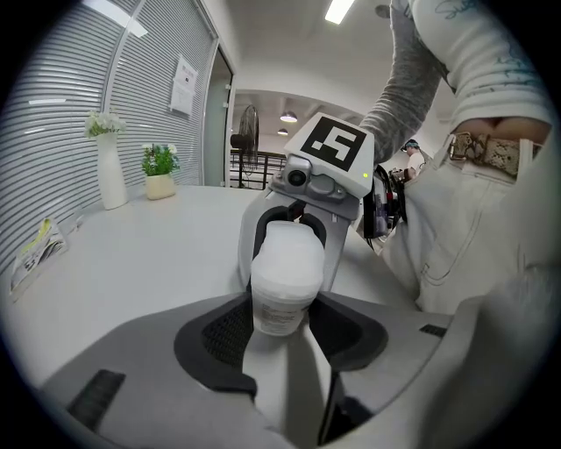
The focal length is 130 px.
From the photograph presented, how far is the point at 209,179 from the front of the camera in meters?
2.103

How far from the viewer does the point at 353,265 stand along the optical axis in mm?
199

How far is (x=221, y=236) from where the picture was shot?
0.218 meters

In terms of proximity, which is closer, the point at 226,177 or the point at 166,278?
the point at 166,278

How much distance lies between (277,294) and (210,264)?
0.416ft

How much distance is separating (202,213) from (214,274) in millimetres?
197

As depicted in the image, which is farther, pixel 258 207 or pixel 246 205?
pixel 246 205

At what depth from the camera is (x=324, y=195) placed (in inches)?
4.88

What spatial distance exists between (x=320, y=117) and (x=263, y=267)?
6.18 inches

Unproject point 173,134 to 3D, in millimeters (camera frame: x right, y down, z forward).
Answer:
(-886, -747, 776)

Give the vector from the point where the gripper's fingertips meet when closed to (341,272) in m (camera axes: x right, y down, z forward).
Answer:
(0.082, 0.018, 0.072)

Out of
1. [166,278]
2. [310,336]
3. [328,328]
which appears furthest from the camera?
[166,278]

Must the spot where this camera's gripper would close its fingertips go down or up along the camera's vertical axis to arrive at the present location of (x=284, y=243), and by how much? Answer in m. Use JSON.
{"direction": "up", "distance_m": 0.040}

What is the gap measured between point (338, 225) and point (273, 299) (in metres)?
0.092

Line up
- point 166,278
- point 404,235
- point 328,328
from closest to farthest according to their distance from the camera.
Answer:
point 328,328
point 166,278
point 404,235

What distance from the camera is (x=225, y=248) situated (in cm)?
19.1

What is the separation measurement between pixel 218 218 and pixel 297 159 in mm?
226

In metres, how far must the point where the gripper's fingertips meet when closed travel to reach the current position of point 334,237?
0.061

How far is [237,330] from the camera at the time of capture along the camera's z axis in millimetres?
71

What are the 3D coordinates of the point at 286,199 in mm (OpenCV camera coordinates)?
(5, -27, 138)

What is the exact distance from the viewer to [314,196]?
0.427 ft

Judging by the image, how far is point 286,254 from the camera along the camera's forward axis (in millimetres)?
87

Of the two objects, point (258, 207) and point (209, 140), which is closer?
point (258, 207)

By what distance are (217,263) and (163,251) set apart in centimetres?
9.5

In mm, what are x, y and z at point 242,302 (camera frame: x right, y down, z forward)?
(-27, 52, 80)

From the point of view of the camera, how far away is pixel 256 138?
53.02 inches

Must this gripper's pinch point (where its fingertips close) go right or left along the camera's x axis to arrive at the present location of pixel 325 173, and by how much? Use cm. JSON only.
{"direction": "right", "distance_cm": 3.5}
